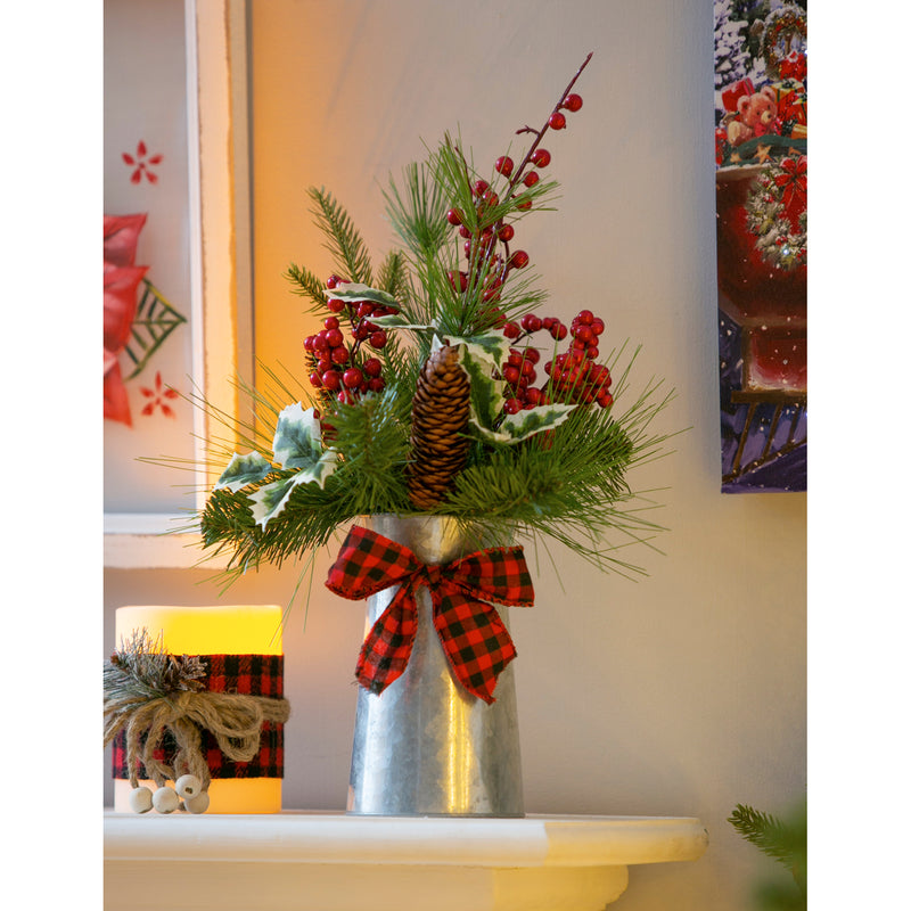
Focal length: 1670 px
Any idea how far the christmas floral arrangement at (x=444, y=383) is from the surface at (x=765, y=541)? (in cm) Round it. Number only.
32
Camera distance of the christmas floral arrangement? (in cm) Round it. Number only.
82
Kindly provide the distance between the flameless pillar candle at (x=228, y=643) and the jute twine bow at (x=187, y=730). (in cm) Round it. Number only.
6
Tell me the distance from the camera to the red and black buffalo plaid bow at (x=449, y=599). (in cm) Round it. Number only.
88
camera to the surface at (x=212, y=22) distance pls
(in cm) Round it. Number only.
113
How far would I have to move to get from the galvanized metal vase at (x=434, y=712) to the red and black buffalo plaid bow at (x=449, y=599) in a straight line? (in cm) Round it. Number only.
6
